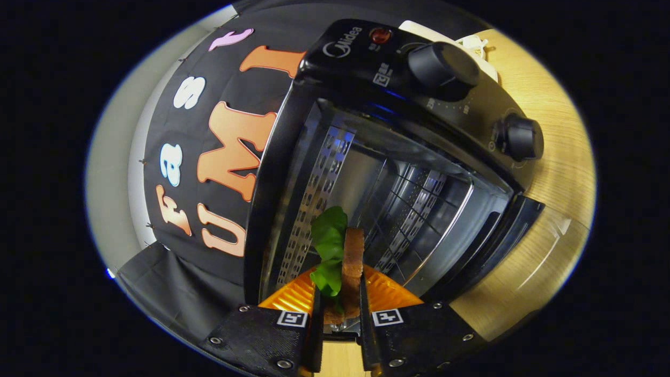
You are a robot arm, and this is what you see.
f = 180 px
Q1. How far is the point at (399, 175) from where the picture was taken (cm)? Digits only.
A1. 24.9

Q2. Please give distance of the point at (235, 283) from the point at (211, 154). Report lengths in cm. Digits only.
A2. 79.0

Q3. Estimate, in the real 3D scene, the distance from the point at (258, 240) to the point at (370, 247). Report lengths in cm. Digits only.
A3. 21.8

